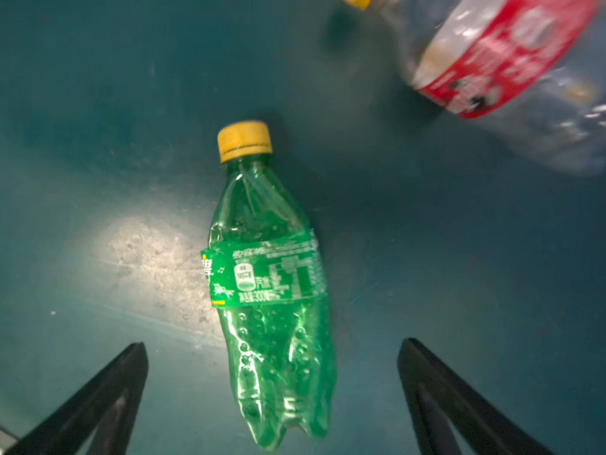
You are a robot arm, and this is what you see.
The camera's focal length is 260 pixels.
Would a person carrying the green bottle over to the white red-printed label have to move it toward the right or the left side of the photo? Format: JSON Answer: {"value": "right"}
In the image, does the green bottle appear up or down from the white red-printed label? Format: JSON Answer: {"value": "down"}
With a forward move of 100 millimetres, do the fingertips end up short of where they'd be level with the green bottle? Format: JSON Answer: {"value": false}
